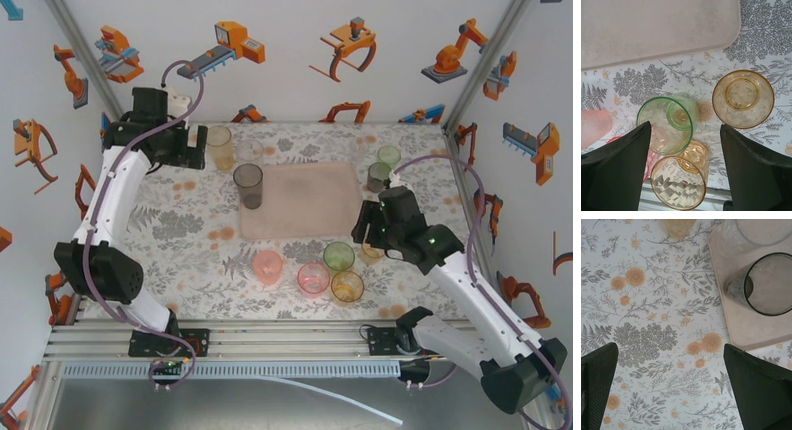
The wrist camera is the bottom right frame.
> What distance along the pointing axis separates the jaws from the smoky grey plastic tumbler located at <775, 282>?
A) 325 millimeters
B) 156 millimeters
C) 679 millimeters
B
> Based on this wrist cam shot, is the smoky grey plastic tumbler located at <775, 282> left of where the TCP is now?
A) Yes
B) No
B
